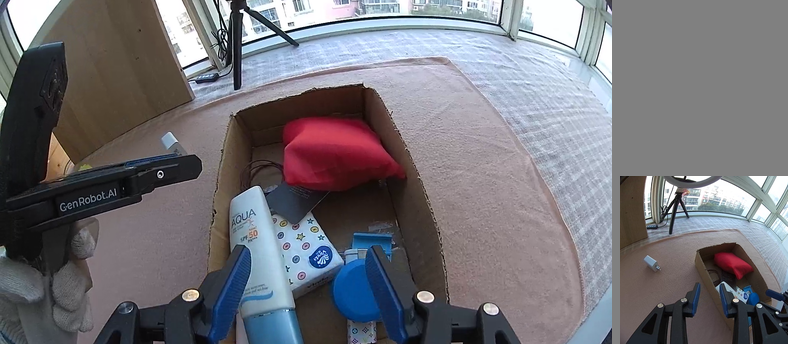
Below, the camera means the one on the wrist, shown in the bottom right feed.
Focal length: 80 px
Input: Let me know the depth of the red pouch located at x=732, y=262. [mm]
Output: 210 millimetres
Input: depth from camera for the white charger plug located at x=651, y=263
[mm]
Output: 192 millimetres
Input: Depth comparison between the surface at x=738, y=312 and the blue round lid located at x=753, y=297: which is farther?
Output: the blue round lid located at x=753, y=297
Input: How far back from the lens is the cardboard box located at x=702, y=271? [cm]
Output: 20.9 centimetres
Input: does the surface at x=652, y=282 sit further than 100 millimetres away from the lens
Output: yes
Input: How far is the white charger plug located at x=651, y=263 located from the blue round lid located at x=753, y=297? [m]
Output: 0.320 metres
